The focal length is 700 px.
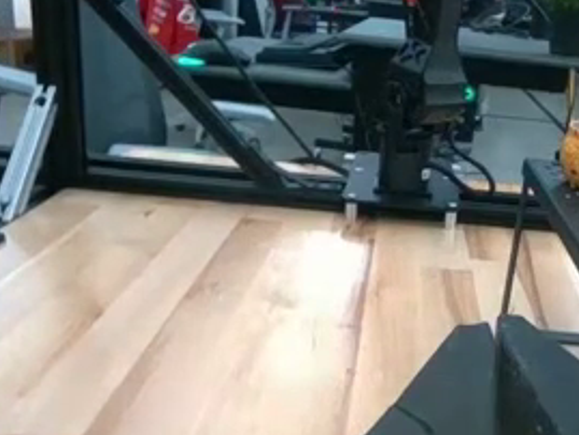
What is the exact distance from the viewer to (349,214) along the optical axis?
744mm

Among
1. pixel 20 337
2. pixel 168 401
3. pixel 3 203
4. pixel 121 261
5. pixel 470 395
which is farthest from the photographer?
pixel 3 203

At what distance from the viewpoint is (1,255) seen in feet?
2.09

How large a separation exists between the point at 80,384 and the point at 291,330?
141 millimetres

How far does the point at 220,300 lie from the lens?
558 mm

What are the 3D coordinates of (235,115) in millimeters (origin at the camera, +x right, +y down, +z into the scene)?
(-86, -176, 1253)

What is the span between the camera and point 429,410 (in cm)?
7.0

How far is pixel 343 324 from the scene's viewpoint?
52.3cm

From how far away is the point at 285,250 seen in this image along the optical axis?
2.152ft

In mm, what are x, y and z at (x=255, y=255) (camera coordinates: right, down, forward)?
(-28, 34, 644)

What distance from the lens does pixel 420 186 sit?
2.465 feet

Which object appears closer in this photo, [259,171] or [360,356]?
[360,356]

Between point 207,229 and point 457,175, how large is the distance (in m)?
0.28

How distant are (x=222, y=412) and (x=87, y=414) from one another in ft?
0.24

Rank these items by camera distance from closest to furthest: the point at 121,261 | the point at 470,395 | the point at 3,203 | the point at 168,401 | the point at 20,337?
the point at 470,395 < the point at 168,401 < the point at 20,337 < the point at 121,261 < the point at 3,203

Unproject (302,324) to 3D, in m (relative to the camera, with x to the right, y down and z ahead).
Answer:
(0.011, 0.078, 0.523)

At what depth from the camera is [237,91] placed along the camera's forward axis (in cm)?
130.1

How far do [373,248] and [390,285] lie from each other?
8.5cm

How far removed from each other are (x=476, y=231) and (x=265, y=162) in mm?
242

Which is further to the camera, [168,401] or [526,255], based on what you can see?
[526,255]

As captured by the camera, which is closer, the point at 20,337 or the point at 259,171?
the point at 20,337

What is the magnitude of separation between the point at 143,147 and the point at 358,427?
0.59 meters

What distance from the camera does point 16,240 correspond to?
2.198ft
